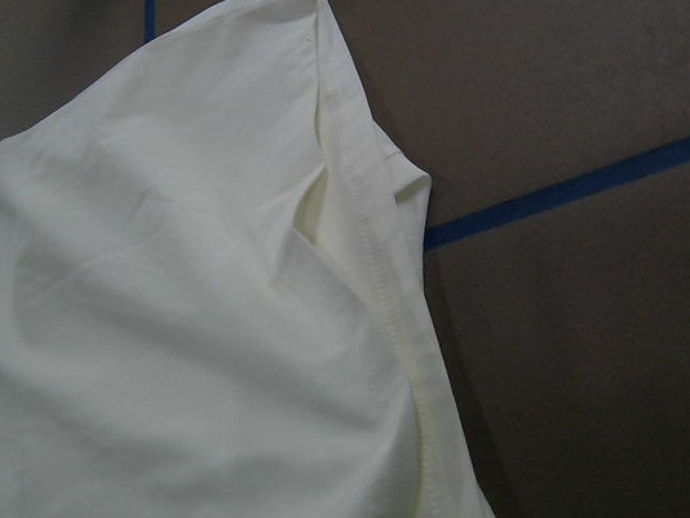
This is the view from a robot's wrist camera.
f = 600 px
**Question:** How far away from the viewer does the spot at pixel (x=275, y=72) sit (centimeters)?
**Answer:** 35.0

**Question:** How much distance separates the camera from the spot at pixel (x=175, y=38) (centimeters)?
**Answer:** 37.6

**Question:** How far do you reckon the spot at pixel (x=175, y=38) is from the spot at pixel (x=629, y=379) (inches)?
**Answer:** 12.7

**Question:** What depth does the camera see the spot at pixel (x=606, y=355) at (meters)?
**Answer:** 0.218

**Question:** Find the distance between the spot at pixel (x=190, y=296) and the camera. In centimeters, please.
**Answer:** 31.2

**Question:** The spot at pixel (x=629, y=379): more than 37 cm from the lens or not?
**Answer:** no

